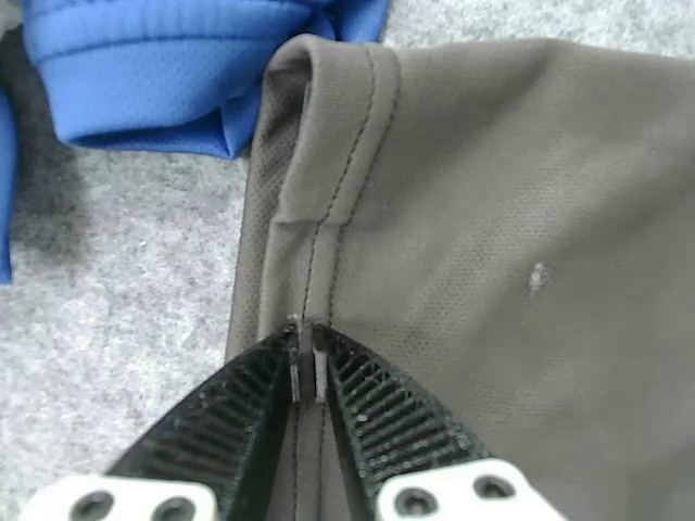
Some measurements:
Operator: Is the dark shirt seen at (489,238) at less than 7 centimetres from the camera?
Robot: No
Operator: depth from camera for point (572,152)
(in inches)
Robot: 4.9 inches
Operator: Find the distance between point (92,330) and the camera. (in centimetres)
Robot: 13.1 centimetres
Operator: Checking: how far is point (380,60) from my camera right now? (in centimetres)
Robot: 11.2 centimetres
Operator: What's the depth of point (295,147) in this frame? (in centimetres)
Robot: 11.6 centimetres
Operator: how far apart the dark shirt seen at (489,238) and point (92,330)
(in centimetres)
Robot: 10.6 centimetres
